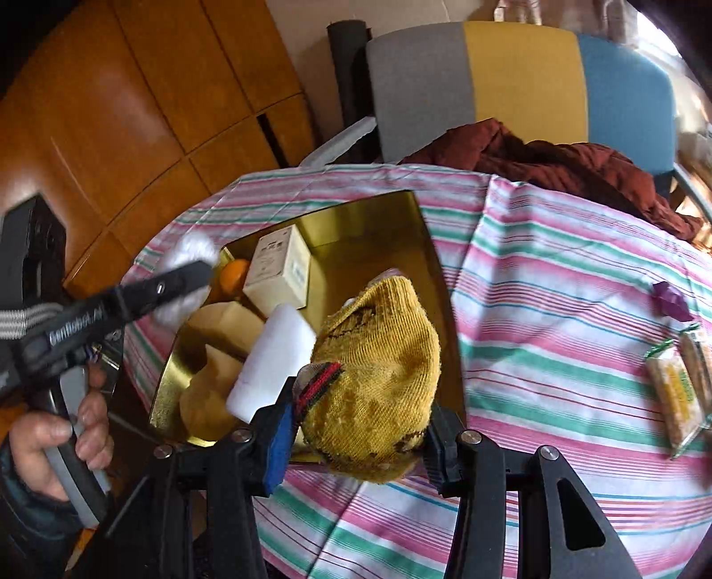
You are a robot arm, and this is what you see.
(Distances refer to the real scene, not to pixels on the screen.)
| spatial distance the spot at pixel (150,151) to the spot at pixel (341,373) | 1014 mm |
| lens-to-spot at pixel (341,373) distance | 93 mm |
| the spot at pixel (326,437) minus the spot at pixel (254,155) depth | -905 mm |
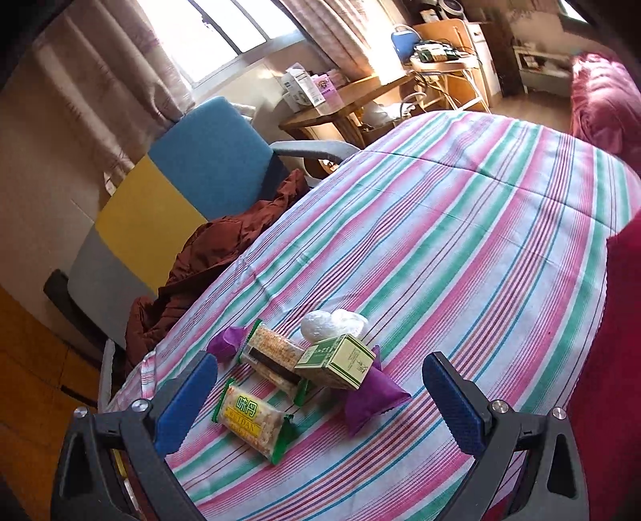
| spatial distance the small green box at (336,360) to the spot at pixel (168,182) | 932 mm |
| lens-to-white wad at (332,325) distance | 215 mm |
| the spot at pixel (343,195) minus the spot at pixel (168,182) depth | -357 mm |
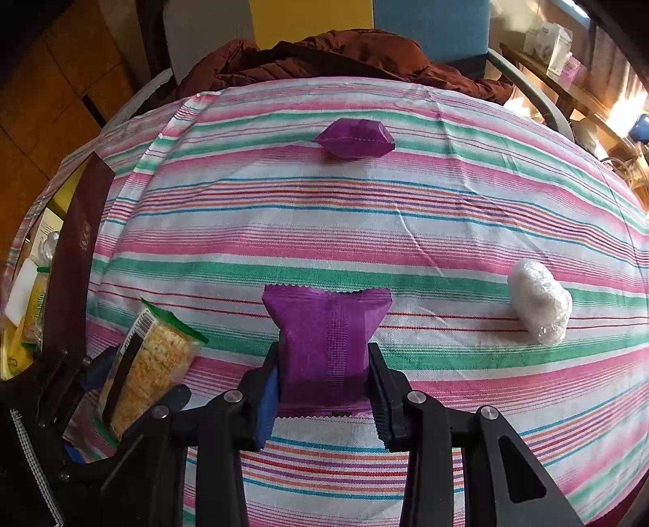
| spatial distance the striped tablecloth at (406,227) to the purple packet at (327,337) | 100 mm |
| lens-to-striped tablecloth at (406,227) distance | 159 mm |
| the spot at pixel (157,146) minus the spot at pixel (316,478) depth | 130 mm |
